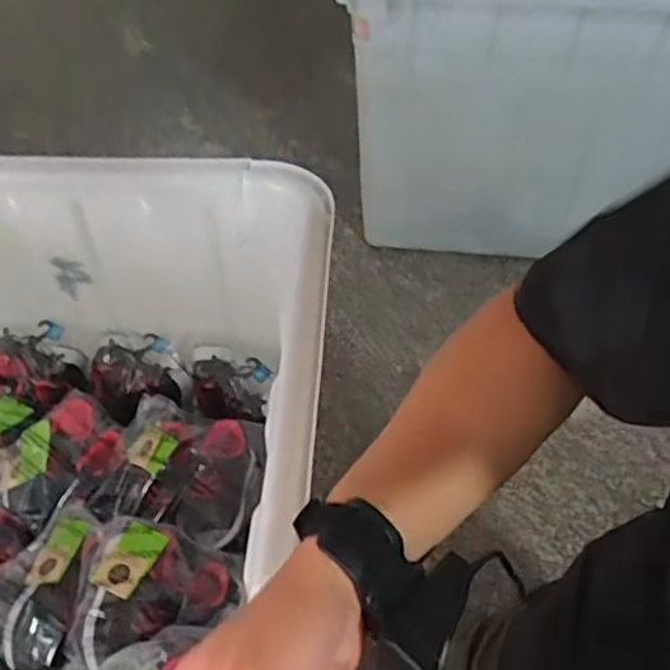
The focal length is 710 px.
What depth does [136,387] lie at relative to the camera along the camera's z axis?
1.051m

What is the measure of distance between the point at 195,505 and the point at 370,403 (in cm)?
69.0

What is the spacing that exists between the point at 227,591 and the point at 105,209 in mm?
502

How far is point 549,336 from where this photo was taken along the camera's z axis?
42.2 cm

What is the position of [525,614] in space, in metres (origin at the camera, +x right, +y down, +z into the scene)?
(0.153, 0.225, 0.573)

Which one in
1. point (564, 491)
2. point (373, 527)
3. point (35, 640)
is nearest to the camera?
point (373, 527)

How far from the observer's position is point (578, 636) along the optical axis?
20.79 inches

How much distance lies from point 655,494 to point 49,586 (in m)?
1.113

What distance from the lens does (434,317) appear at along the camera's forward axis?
5.595ft

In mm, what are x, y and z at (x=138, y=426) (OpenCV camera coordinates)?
(-263, 122, 953)

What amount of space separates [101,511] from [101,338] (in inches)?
10.97

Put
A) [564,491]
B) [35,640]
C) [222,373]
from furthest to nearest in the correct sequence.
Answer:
1. [564,491]
2. [222,373]
3. [35,640]

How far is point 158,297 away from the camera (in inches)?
39.99

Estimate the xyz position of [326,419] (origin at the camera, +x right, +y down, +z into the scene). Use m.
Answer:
(-0.017, 0.174, 1.467)

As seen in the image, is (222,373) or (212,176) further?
(222,373)

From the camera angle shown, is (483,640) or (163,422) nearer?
(483,640)

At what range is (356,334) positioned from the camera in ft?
5.426

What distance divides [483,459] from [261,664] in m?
0.170

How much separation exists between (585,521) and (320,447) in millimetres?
522

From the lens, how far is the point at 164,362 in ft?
3.403

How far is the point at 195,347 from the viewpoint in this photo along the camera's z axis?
1.036 metres

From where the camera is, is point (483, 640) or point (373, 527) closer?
point (373, 527)

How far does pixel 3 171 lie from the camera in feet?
2.901
